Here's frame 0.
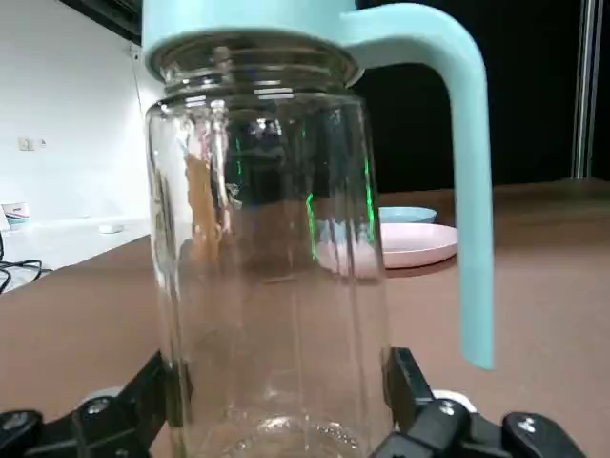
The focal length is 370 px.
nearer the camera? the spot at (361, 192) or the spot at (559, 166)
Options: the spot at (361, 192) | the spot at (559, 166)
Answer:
the spot at (361, 192)
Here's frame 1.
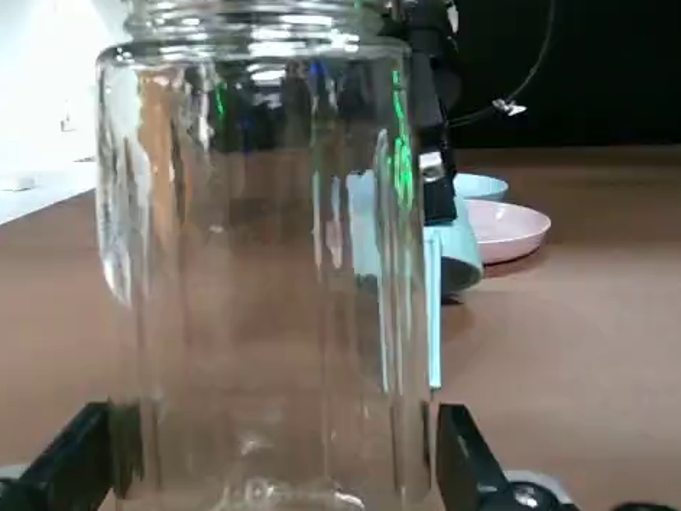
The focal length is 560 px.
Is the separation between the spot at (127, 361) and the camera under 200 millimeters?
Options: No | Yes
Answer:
Yes
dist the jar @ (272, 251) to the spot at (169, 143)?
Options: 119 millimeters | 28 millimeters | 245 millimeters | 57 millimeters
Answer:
28 millimeters
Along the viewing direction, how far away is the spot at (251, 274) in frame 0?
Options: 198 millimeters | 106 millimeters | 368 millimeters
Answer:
106 millimeters
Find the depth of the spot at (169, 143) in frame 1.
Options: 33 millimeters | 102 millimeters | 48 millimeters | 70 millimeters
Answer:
102 millimeters
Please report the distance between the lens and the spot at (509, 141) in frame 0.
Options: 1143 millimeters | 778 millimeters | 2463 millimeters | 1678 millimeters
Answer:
1143 millimeters
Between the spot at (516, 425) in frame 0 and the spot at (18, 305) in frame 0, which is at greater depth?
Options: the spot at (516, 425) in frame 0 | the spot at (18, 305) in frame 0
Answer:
the spot at (18, 305) in frame 0
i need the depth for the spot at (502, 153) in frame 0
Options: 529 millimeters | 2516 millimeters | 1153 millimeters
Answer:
1153 millimeters
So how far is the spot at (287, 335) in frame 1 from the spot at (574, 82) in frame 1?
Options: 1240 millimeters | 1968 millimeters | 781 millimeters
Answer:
1240 millimeters
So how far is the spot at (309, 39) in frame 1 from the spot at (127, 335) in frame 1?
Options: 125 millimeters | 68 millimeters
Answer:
68 millimeters
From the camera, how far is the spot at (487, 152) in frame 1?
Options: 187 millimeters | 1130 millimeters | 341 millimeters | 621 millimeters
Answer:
1130 millimeters
